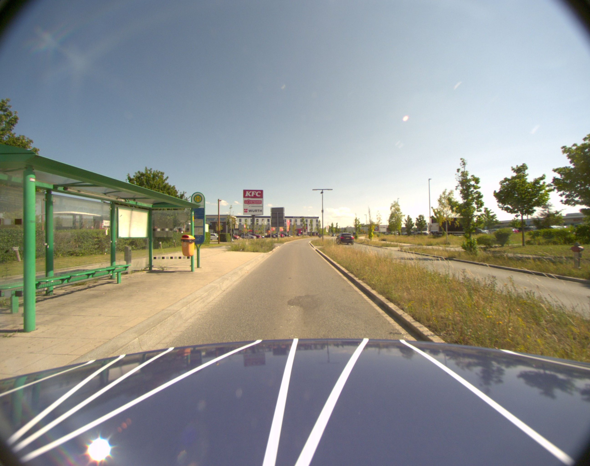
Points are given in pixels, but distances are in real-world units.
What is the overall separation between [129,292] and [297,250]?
14.9m

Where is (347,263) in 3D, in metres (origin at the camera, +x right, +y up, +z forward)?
(2.12, -1.14, 8.53)

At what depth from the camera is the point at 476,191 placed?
12.4 metres

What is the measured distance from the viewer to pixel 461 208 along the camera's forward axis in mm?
12721

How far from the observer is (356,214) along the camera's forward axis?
4113 cm

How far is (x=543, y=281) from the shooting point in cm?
732

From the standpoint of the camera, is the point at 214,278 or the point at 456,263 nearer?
the point at 214,278

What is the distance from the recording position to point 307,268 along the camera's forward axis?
952 cm

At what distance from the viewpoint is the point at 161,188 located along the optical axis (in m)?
15.9

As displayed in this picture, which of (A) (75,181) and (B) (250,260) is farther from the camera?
(B) (250,260)

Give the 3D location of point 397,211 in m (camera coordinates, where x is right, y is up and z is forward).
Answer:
(18.44, 4.23, 37.62)

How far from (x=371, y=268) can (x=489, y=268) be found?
624cm

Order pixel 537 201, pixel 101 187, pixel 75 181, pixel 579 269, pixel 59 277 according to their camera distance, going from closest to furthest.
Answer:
pixel 75 181 → pixel 101 187 → pixel 59 277 → pixel 579 269 → pixel 537 201

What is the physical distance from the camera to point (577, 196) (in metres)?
11.1

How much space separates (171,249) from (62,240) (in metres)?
7.72

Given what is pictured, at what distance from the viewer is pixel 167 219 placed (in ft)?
50.6

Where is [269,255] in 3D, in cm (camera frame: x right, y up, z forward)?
(-202, -147, 1545)

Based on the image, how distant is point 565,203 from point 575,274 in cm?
857

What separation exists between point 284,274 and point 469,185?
12.5 meters

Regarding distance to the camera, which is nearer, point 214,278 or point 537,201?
point 214,278

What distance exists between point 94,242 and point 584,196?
27080mm

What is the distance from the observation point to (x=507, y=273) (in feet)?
28.6

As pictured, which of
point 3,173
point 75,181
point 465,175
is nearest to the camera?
point 3,173
